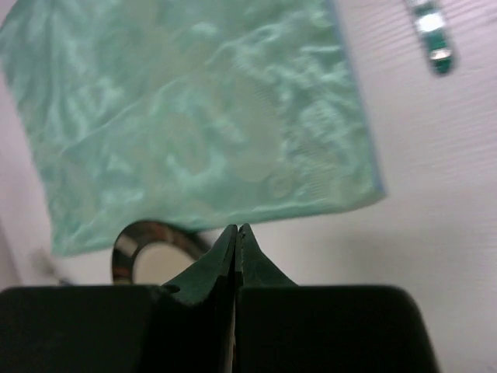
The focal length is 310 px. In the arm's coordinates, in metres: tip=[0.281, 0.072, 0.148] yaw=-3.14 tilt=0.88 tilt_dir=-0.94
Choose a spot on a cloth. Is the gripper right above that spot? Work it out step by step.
Cloth: pixel (192, 114)
Spot straight below the gripper: (327, 188)
Offset right in the picture ~ -0.145 m
Offset up in the picture ~ 0.061 m
Picture right, in the arm's axes = (cos(yaw), sin(yaw)) = (cos(-3.14), sin(-3.14)) = (-1.000, -0.002)
Picture up, in the arm's axes = (-sin(yaw), cos(yaw)) = (0.002, -1.000)
Move = offset right * picture right + offset up * picture up = -0.145 * (-1.000, -0.002) + 0.061 * (0.002, -1.000) = (0.145, -0.061) m
New position = tip + move = (0.281, 0.072) + (0.145, -0.061) = (0.426, 0.011) m
Length of the move = sqrt(0.145**2 + (-0.061)**2) = 0.157 m
Lined up (within 0.02 m)? 0.157 >= 0.02, so no
